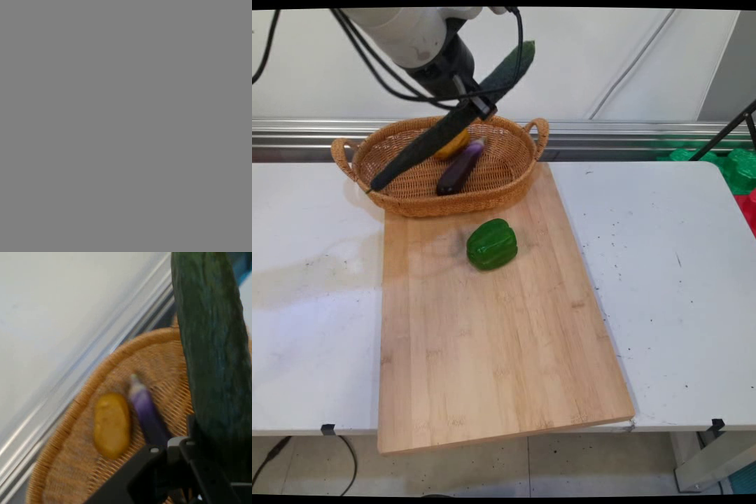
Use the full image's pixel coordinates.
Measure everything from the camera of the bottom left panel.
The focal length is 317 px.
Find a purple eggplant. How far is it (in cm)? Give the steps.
Location: (147, 415)
Edge pixels: (137, 415), (155, 406)
Apparent span = √((155 - 137)² + (415 - 406)²) = 20 px
Physical span ≈ 2.9 cm
Depth = focal length × physical span / apparent span = 317 × 2.9 / 20 = 46.0 cm
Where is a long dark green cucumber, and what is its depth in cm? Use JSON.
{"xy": [215, 352], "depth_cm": 13.9}
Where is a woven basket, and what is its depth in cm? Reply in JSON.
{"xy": [66, 462], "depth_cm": 45.5}
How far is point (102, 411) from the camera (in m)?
0.431
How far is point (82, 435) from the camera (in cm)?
46.1
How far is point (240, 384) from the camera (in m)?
0.143
